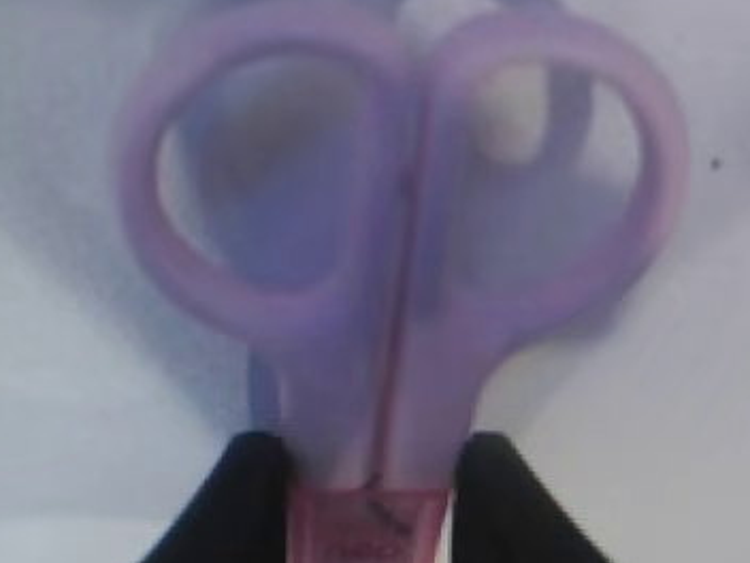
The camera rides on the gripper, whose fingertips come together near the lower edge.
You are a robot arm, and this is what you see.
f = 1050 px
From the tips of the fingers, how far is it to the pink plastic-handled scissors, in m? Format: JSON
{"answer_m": 0.022}

